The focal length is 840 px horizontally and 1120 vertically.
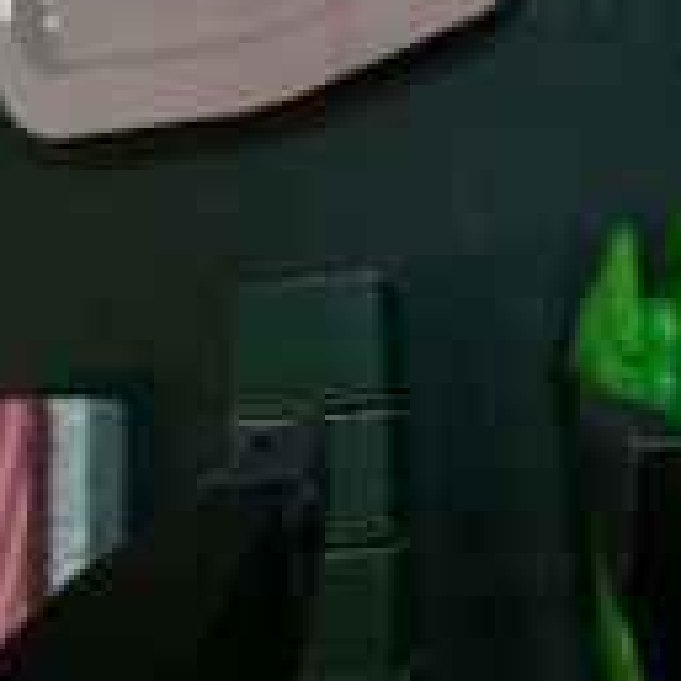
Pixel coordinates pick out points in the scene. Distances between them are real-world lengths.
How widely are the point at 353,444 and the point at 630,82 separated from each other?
9.8cm

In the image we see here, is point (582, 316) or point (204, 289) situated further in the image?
point (204, 289)

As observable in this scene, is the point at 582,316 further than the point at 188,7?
No

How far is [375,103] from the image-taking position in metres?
0.217

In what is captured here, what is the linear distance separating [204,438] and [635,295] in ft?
0.367

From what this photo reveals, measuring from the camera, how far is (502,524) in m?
0.203

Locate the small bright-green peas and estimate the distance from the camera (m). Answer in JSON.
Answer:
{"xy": [646, 343], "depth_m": 0.175}

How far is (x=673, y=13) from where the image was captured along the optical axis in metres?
0.202

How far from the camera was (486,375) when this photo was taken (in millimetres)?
207

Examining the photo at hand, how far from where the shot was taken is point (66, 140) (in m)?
0.234

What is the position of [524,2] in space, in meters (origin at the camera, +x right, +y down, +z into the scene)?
(0.047, -0.065, 0.210)

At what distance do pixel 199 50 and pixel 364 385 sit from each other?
0.089 m

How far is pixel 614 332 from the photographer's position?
176 millimetres

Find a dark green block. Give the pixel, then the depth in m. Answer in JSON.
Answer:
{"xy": [364, 486], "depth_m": 0.177}

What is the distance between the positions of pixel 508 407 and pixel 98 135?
122 millimetres

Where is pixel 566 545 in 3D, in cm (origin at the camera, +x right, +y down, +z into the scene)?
(5.5, 3.7, 20.0)

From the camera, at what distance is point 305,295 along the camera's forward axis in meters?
0.182

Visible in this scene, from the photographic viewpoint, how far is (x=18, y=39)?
0.230 metres
